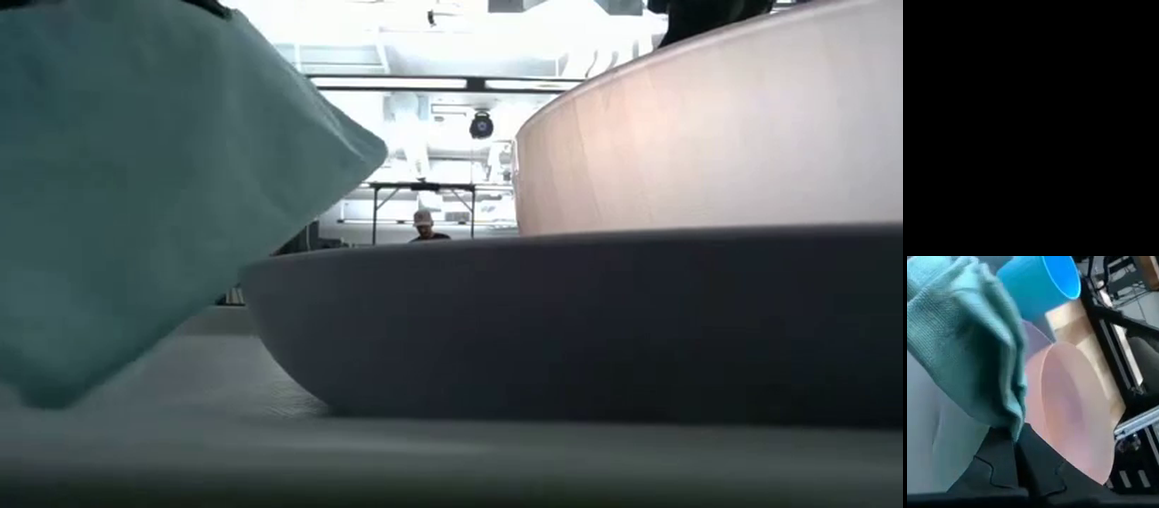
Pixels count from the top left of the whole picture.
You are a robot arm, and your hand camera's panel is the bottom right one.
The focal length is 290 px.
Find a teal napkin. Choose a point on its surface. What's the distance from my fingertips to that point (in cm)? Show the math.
Where the fingertips would meet: pixel (1017, 438), depth ≈ 11.0 cm
Teal napkin: pixel (963, 342), depth ≈ 9.6 cm
Forward = object depth - fingertip depth = 9.6 - 11.0 = -1.4 cm
Right of the fingertips ≈ -1.9 cm
Down from the fingertips ≈ -3.4 cm
Distance = √(forward² + right² + down²) = √((-1.4)² + (-1.9)² + (-3.4)²) = 4.1 cm
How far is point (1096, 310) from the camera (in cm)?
61.1
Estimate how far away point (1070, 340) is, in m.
0.541
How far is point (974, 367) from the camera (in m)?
0.098
